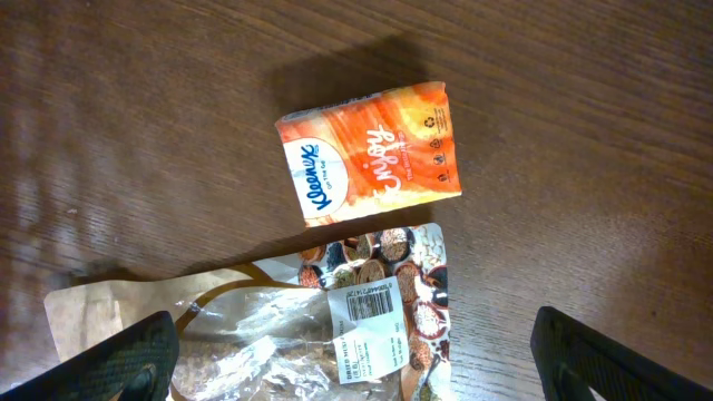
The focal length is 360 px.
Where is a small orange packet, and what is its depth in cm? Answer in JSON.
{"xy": [370, 145], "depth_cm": 15.8}
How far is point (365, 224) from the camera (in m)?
0.20
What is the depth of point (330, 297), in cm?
19.4
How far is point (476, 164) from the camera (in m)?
0.19
